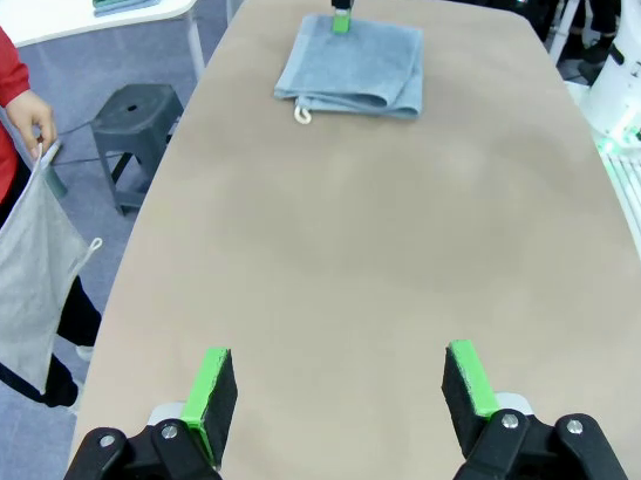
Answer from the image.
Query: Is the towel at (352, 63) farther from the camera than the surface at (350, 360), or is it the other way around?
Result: towel at (352, 63)
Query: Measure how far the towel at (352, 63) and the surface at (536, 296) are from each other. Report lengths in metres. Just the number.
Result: 0.393
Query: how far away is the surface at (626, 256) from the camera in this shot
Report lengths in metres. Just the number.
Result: 0.419
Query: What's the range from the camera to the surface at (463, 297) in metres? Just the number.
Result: 0.396
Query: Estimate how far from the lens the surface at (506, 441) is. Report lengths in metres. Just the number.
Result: 0.083
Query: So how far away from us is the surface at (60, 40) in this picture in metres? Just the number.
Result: 2.513
